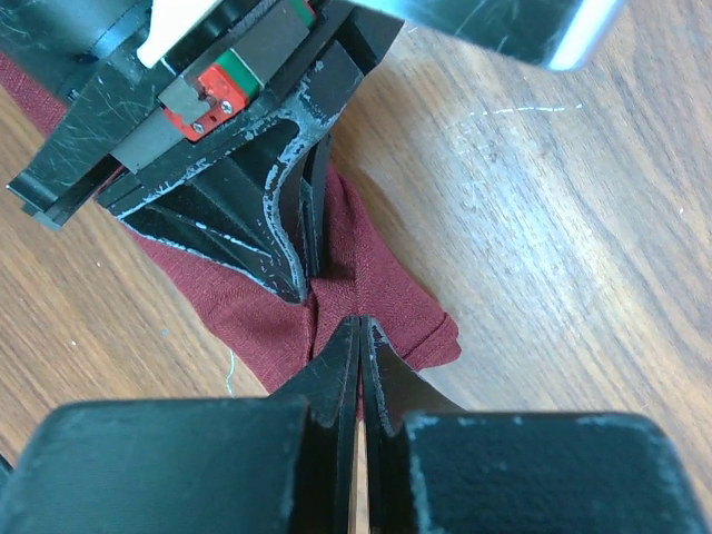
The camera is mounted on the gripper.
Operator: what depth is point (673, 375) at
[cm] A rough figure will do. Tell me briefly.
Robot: About 20 centimetres.
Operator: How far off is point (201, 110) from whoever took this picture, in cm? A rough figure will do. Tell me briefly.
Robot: 7 centimetres.
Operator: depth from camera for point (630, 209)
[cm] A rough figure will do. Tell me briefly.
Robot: Looks like 18 centimetres.
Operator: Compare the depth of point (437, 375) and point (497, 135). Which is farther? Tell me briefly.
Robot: Point (437, 375), I'd say.
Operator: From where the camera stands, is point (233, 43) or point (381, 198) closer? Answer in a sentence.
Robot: That would be point (233, 43).
